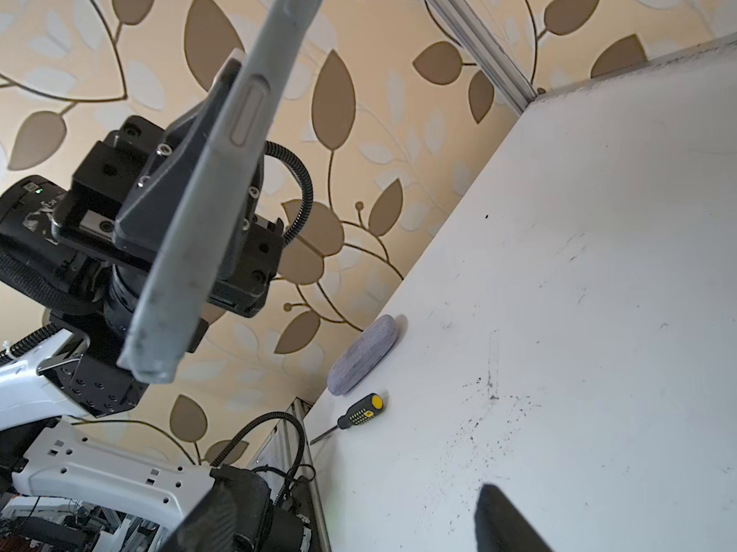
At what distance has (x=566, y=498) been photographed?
0.293 meters

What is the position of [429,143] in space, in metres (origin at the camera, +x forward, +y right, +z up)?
(0.767, 0.117, 0.242)

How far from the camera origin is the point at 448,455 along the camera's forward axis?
401mm

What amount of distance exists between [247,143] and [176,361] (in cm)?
4.6

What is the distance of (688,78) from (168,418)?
92.8cm

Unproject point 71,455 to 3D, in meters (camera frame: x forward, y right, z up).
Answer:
(0.398, -0.326, -0.185)

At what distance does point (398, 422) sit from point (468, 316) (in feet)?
0.525

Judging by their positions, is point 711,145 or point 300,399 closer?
point 711,145

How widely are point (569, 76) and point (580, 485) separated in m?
0.633

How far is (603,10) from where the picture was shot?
0.552m

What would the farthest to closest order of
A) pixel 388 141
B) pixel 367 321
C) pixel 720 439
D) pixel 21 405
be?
pixel 367 321 > pixel 388 141 > pixel 21 405 > pixel 720 439

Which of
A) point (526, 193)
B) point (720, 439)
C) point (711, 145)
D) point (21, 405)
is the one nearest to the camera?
point (720, 439)

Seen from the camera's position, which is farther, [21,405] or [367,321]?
[367,321]

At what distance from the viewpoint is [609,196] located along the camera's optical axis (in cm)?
44.5

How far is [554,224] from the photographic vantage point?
48.7 cm

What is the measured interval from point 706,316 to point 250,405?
0.712 metres

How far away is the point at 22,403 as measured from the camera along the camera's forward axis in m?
0.319

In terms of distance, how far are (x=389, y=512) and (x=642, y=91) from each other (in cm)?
57.4

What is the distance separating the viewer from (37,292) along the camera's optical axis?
237 mm

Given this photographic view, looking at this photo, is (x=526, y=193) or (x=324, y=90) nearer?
(x=526, y=193)

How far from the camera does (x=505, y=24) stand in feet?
2.250

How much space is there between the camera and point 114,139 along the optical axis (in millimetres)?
198

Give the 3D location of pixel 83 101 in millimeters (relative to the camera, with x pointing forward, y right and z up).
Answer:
(591, -449, 256)
